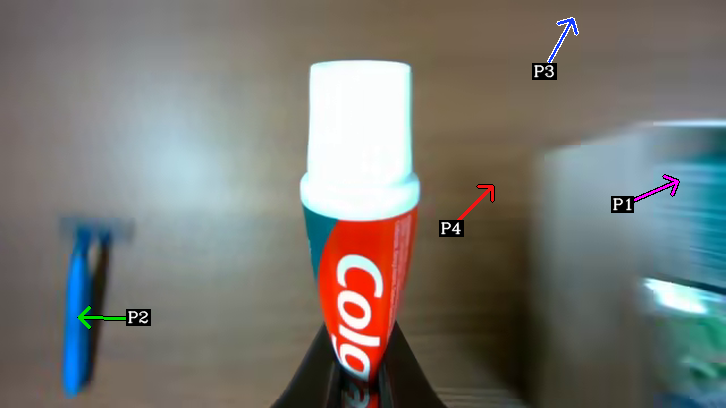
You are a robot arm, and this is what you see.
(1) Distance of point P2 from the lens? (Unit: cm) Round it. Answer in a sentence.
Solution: From the viewpoint of this photo, point P2 is 23 cm away.
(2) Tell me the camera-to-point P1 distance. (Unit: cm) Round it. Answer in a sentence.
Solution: The z-distance from the camera to point P1 is 24 cm.
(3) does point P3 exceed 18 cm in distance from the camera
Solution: yes
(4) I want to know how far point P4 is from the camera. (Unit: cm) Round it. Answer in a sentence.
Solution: The depth of point P4 is 25 cm.
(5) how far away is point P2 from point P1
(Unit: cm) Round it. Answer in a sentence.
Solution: The Euclidean distance from point P1 to point P2 measures 39 cm.
